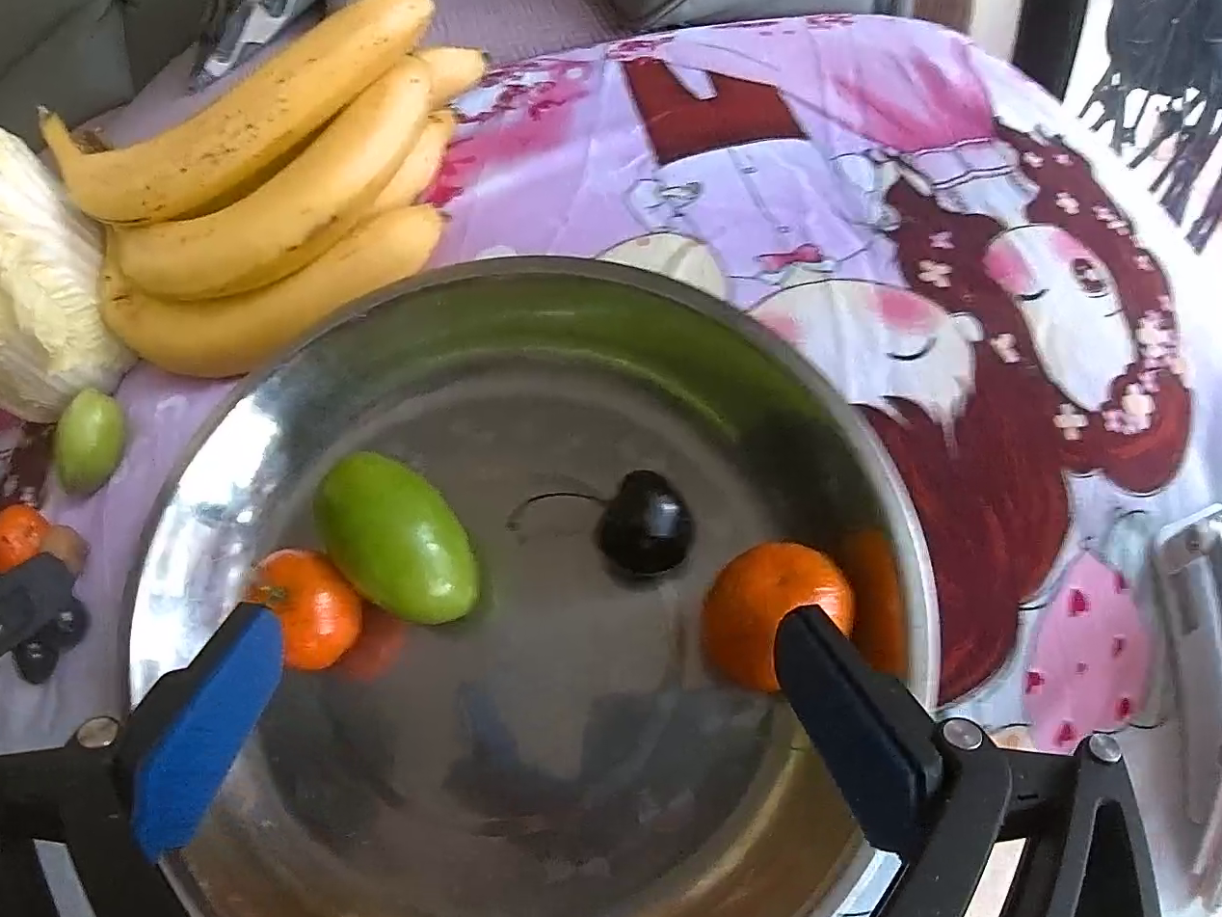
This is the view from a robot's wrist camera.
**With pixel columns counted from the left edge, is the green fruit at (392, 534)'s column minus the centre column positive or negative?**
Negative.

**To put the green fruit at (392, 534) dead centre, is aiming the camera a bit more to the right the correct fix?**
No.

